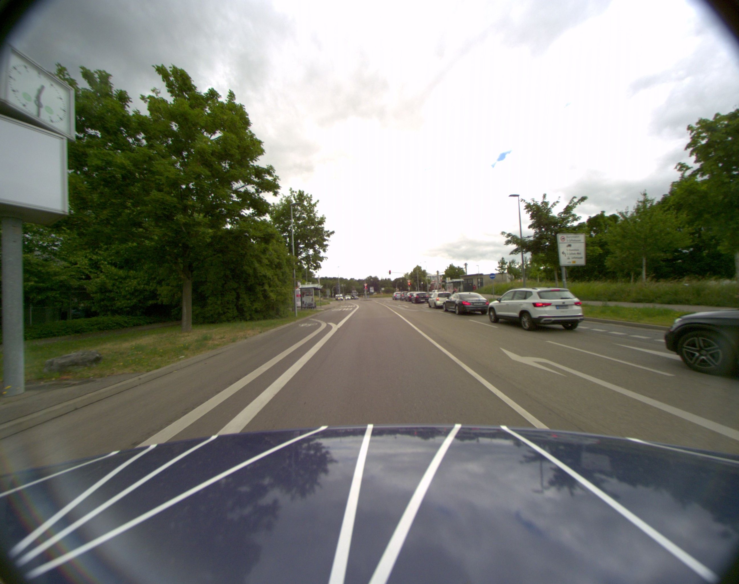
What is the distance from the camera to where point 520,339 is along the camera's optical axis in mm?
8856

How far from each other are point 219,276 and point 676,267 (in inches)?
1356

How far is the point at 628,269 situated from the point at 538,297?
720 inches

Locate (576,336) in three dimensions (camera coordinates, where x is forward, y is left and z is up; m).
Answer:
(9.10, -7.19, -1.46)

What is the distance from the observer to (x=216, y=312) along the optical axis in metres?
14.0

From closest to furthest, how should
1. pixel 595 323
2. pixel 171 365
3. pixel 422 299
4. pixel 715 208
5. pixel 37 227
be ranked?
1. pixel 37 227
2. pixel 171 365
3. pixel 715 208
4. pixel 595 323
5. pixel 422 299

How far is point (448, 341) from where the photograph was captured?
882cm

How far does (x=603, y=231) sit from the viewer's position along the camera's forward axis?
99.7ft

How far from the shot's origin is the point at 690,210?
8.48 metres

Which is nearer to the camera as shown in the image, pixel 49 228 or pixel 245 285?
pixel 49 228

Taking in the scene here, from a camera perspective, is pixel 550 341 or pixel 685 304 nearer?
pixel 550 341

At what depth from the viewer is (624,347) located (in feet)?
23.9

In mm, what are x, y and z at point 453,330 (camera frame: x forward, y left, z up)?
(11311, -3578, -1540)

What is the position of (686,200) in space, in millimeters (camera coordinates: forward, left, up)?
(8544, -10375, 3098)

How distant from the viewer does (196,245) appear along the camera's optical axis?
390 inches

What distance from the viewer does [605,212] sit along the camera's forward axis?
106 feet

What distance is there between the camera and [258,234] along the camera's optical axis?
9.11 m

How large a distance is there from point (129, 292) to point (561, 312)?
903 inches

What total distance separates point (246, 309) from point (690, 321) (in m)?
19.6

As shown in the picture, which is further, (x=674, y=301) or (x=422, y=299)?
(x=422, y=299)

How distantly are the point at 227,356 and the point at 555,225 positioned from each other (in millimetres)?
18096

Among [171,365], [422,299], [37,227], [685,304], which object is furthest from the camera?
[422,299]

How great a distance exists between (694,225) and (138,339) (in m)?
20.5
